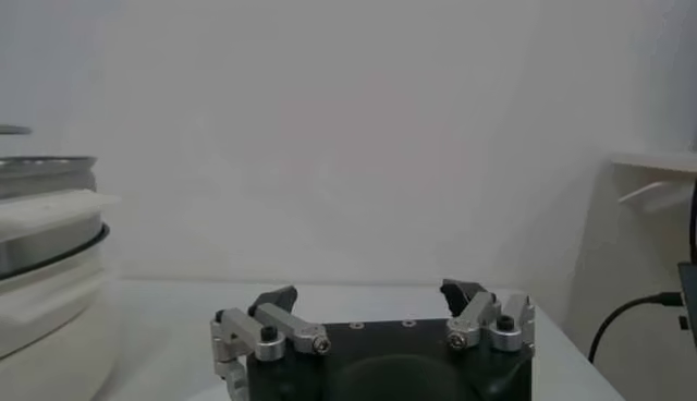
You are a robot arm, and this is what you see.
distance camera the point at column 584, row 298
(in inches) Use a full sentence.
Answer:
The point at column 584, row 298 lies at roughly 22.1 inches from the camera.
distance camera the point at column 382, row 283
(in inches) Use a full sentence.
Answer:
The point at column 382, row 283 lies at roughly 23.4 inches from the camera.
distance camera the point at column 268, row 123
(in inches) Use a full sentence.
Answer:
The point at column 268, row 123 lies at roughly 21.6 inches from the camera.
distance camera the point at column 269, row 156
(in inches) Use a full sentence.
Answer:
The point at column 269, row 156 lies at roughly 22.1 inches from the camera.
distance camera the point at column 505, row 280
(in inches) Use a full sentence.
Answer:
The point at column 505, row 280 lies at roughly 22.5 inches from the camera.
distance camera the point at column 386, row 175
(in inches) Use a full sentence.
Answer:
The point at column 386, row 175 lies at roughly 21.7 inches from the camera.
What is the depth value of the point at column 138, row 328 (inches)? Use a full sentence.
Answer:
The point at column 138, row 328 appears at a camera distance of 18.2 inches.
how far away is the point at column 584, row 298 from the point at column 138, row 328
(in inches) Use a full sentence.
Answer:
Measured in 3D, the distance from the point at column 138, row 328 to the point at column 584, row 298 is 25.7 inches.
